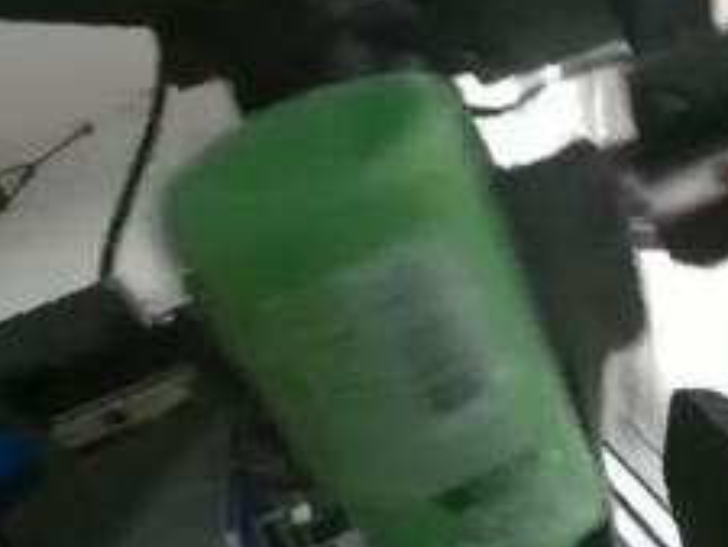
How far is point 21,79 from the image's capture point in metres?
4.736

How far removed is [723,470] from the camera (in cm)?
9.3

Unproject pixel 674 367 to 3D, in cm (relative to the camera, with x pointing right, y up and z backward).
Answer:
(96.5, -29.0, -326.3)

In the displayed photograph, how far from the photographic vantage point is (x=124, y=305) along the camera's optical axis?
0.221 metres

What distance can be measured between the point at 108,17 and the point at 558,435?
0.965 ft

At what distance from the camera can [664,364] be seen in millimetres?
3320

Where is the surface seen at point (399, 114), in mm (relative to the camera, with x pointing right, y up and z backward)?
(4, 18, -118)

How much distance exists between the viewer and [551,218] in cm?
19.8

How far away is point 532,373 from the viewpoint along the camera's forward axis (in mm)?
137

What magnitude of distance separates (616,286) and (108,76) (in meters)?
4.968

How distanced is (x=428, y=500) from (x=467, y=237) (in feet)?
0.132

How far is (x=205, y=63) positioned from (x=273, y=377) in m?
0.181

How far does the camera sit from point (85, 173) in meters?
5.070

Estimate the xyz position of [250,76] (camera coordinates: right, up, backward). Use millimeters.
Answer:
(-28, 50, -263)

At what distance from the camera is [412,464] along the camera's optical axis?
0.447 ft

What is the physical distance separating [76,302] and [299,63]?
79 millimetres

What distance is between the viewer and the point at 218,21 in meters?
0.291
